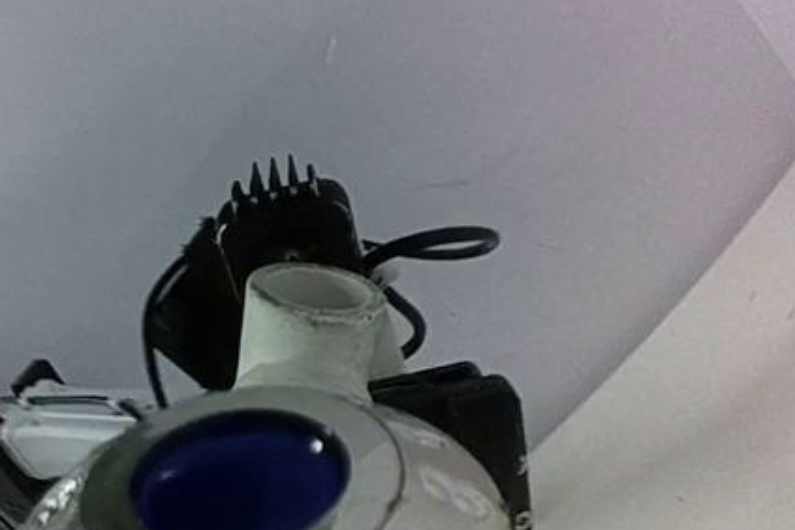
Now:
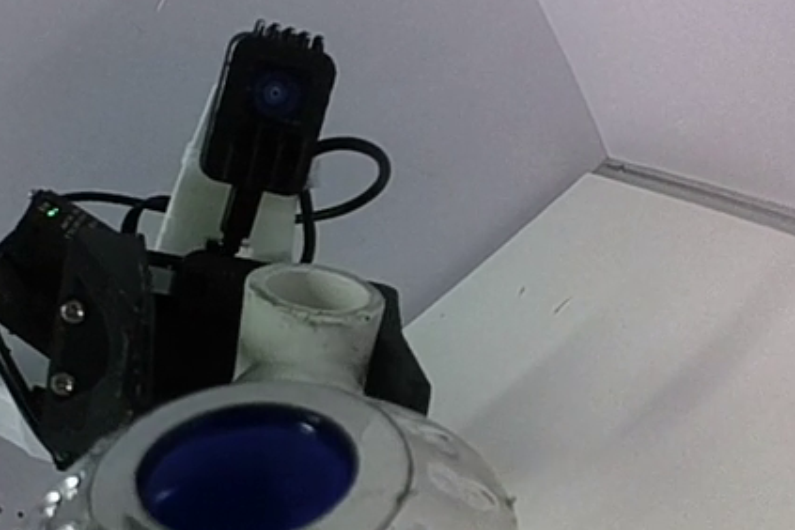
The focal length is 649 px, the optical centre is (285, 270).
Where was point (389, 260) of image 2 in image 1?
[612, 280]
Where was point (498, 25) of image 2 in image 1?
[681, 6]
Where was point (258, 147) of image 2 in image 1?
moved
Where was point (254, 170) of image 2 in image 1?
moved
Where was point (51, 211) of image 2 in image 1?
moved
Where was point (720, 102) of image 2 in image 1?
out of view
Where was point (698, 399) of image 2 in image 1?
out of view
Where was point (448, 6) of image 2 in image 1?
out of view
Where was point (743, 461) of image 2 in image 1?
out of view
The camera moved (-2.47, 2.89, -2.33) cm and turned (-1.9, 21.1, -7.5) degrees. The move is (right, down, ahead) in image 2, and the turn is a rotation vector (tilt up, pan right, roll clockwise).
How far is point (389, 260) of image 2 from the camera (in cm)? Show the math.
Same point in image 1: (612, 280)
Lens distortion: too large to triangulate
Depth ≈ 75.2 cm
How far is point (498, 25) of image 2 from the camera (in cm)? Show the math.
Same point in image 1: (681, 6)
Lens distortion: too large to triangulate
Depth ≈ 70.3 cm
